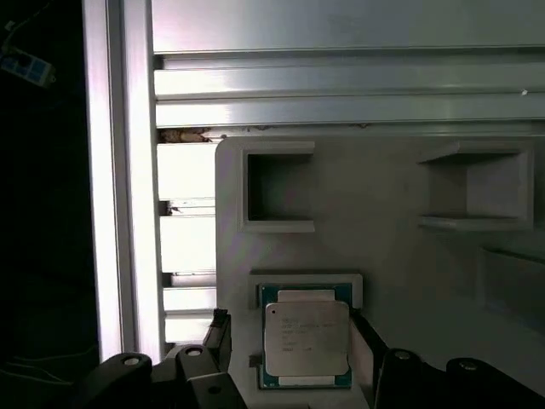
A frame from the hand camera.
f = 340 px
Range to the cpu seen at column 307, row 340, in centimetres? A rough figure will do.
17 cm.

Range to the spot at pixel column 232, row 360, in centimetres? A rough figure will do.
18 cm.

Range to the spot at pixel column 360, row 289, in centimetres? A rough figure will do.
17 cm.

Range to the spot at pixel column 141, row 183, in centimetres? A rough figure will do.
19 cm.

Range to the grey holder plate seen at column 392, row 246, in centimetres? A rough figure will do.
18 cm.

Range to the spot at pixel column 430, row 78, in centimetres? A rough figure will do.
18 cm.

